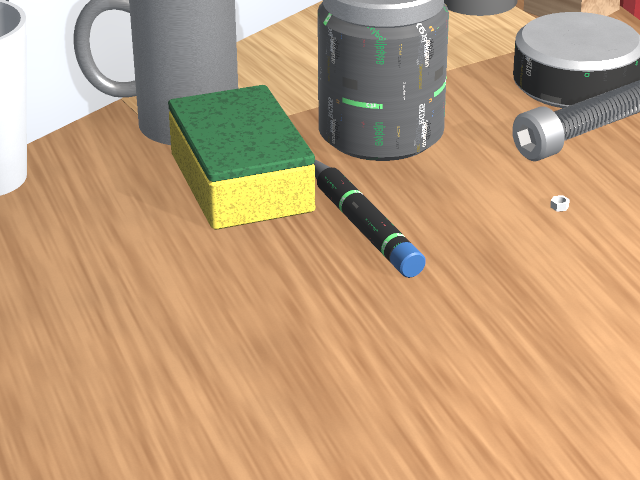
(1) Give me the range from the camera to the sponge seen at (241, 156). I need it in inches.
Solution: Roughly 35 inches.
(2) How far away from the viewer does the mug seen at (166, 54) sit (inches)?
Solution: Roughly 37 inches.
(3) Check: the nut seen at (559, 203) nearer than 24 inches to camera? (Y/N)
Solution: N.
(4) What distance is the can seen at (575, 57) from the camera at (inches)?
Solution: Roughly 40 inches.
